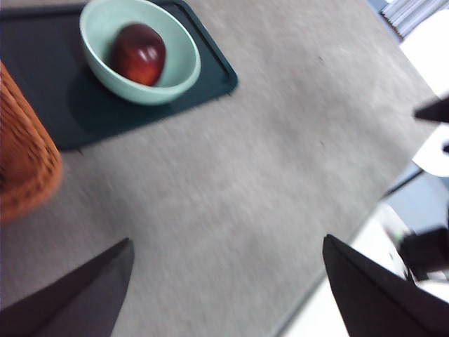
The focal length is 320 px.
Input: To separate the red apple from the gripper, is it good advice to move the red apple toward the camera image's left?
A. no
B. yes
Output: B
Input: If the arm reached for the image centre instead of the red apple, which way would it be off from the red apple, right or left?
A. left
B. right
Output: B
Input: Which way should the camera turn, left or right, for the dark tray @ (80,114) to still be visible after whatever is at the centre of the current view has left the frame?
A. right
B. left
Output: B
